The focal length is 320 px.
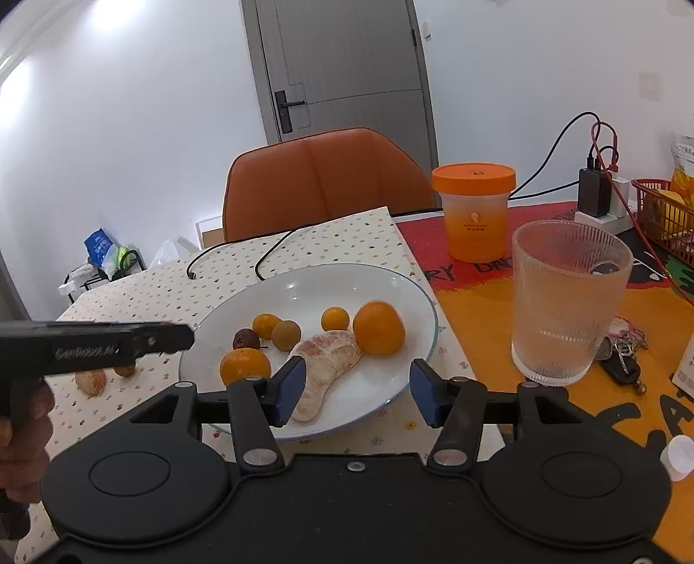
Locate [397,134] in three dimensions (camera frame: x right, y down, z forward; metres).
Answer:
(0.222, -0.817, 1.598)

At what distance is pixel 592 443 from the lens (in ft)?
0.17

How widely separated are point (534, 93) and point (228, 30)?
1523 mm

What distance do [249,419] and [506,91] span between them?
3.743ft

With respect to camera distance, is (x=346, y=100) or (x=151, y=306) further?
(x=346, y=100)

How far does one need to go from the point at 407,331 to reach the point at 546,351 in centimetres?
10.7

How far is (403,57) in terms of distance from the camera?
4.556ft

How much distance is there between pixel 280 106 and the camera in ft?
4.80

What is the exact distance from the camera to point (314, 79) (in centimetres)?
141.3

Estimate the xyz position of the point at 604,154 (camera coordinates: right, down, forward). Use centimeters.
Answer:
(55.7, -29.7, 52.1)

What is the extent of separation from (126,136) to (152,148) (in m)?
0.21

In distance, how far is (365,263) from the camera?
415 mm

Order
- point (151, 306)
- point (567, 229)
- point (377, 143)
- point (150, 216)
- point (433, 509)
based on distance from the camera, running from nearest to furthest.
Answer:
point (433, 509) < point (567, 229) < point (151, 306) < point (377, 143) < point (150, 216)

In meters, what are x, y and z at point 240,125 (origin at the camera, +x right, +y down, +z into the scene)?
(-0.613, -0.859, 1.497)

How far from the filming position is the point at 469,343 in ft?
0.85

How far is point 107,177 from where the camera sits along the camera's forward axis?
147.3cm

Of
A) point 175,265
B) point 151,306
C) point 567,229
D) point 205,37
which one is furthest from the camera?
point 205,37

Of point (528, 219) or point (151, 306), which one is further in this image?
point (528, 219)

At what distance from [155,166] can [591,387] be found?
6.665 ft

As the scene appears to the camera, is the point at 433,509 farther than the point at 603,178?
No

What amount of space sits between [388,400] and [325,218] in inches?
23.96

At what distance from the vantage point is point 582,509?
0.113ft

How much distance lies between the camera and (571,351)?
0.18 metres
